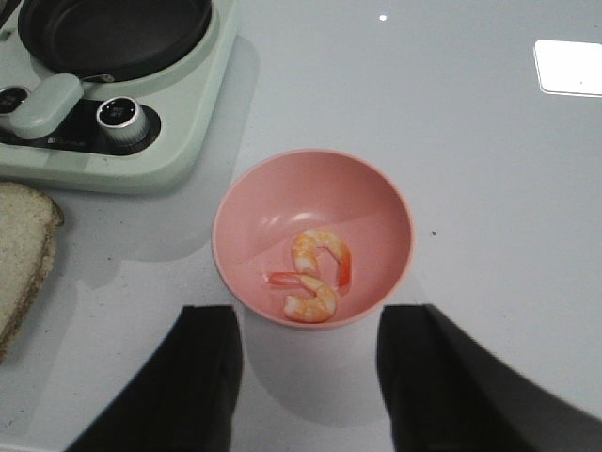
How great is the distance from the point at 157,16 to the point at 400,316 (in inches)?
16.09

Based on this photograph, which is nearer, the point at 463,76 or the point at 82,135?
the point at 82,135

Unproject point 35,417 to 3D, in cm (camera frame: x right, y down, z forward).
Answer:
(-17.5, 13.4, 31.0)

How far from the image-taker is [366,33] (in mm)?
492

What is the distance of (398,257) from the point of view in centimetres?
31.4

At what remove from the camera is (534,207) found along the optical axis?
0.378 meters

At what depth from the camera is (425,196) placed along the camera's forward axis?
0.387 meters

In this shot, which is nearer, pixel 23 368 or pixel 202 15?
pixel 23 368

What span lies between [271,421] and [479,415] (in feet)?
0.830

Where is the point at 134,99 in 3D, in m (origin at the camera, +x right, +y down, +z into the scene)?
(-0.122, -0.086, 0.345)

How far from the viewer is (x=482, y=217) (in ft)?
1.230

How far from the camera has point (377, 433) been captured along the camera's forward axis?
0.979 ft

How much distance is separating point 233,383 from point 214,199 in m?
0.298

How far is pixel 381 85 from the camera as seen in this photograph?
45.4 cm

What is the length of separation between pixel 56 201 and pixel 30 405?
164 millimetres

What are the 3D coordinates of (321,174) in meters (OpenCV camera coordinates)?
(0.017, -0.030, 0.349)

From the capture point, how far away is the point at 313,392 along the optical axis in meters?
0.312

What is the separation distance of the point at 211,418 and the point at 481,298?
0.988 ft

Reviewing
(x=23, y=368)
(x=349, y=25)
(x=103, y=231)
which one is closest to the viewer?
(x=23, y=368)

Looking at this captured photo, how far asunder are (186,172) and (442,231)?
209mm

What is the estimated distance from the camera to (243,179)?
32.8cm

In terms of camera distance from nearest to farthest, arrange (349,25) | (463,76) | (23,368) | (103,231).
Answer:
(23,368)
(103,231)
(463,76)
(349,25)

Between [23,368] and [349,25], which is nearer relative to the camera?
[23,368]
